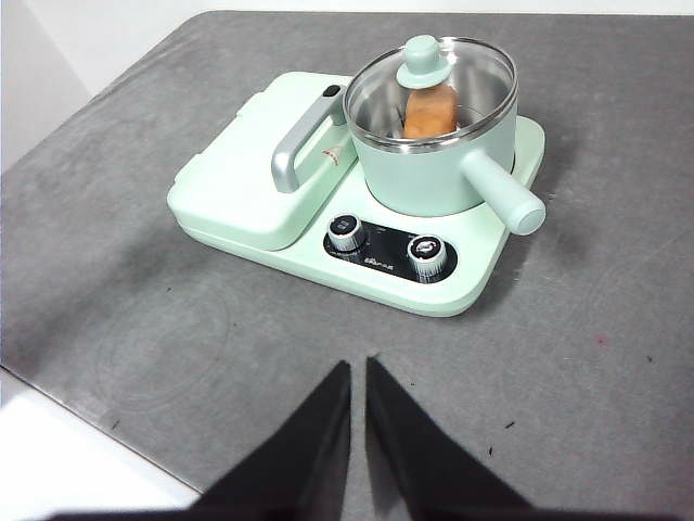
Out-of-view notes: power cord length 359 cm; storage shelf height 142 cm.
Q: What's the z-distance of the lid @ (425, 64) from the camera? Report lengths in centimetres.
A: 41.8 cm
Q: 27 cm — is the orange-brown potato @ (431, 112) closer than that to the camera?
A: No
Q: What's the depth to the point @ (434, 163)? Report lengths in centimetres.
A: 41.7 cm
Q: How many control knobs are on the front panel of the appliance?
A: There are two control knobs.
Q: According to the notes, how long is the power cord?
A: 359 cm
Q: From this vantage point, how far off is the surface at (282, 159)? Report lengths in centimetres.
A: 47.4 cm
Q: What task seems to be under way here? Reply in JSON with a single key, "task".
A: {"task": "cooking with a toy or small kitchen appliance, with an orange-brown food item in the pot"}
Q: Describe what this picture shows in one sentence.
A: A pale mint-green cooking appliance with a pot and a closed griddle sits on a dark grey surface, with an orange-brown object seen in the pot.
